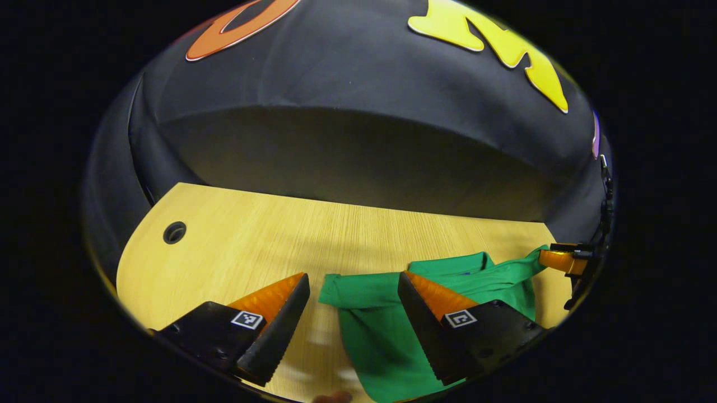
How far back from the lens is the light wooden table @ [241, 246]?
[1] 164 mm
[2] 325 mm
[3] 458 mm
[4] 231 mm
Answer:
[4]
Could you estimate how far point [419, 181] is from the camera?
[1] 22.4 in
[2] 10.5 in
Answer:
[2]
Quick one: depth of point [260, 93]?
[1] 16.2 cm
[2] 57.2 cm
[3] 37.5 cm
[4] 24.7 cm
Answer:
[1]
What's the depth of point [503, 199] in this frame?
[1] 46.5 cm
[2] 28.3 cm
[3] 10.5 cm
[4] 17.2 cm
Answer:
[2]
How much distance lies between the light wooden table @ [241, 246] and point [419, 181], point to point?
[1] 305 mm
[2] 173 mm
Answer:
[1]
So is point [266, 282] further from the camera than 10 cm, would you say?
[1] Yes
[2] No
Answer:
[1]
